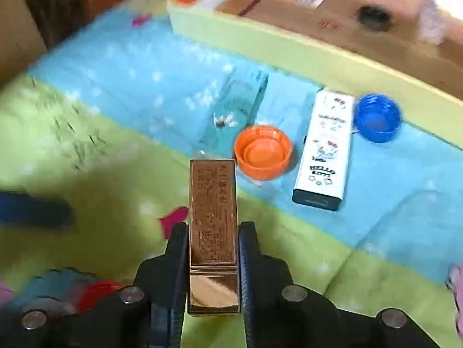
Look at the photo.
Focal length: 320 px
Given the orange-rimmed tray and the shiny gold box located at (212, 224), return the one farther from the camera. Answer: the orange-rimmed tray
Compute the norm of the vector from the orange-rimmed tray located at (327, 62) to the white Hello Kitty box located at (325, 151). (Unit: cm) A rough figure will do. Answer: about 7 cm
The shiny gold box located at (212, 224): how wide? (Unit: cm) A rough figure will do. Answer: about 2 cm
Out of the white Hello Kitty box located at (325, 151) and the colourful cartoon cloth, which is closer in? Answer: the colourful cartoon cloth
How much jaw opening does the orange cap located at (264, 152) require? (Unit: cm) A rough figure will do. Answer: about 3 cm
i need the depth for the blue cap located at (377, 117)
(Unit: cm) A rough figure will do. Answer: about 18 cm
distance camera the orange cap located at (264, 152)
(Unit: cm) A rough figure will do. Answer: about 17 cm
